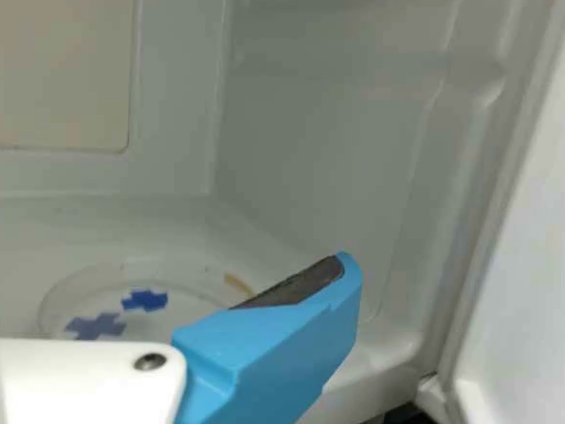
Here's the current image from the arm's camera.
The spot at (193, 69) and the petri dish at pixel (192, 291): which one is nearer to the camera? It looks like the petri dish at pixel (192, 291) is nearer.
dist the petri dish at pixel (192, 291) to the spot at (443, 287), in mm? It comes to 136 millimetres.
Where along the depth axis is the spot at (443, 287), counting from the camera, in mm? Roughly 221 millimetres from the viewpoint.
